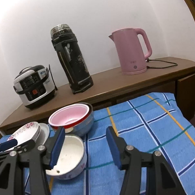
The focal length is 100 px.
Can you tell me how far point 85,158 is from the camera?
0.510 ft

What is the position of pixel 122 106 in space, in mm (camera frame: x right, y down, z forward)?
(82, 31, 324)

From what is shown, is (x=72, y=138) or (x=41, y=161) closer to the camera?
(x=41, y=161)

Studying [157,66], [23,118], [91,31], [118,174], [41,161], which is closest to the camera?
[41,161]

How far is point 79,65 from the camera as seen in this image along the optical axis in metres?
0.41

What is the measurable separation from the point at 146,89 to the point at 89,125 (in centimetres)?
27.6

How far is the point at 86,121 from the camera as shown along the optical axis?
0.22 m

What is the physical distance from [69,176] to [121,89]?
31.5 cm

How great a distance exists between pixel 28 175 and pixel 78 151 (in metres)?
0.16

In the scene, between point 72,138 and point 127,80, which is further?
point 127,80

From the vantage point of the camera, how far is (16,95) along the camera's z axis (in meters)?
0.66

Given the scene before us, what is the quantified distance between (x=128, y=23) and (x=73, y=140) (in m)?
0.84

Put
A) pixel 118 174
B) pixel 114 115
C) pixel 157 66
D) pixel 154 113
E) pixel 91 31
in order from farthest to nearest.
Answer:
pixel 91 31 → pixel 157 66 → pixel 114 115 → pixel 154 113 → pixel 118 174

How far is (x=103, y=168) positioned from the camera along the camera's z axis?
153 mm

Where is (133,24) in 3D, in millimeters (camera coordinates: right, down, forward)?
(307, -576, 596)

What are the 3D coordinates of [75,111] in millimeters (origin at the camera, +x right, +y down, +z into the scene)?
(-67, 42, 300)

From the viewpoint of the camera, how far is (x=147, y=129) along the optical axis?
8.24 inches

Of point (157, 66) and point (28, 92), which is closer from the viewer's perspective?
point (28, 92)

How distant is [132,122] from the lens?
249 millimetres

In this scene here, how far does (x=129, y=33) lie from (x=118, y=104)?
0.34 m

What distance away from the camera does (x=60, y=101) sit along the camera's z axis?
42.2cm

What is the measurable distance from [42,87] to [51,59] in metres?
0.33

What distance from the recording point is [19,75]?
0.36m
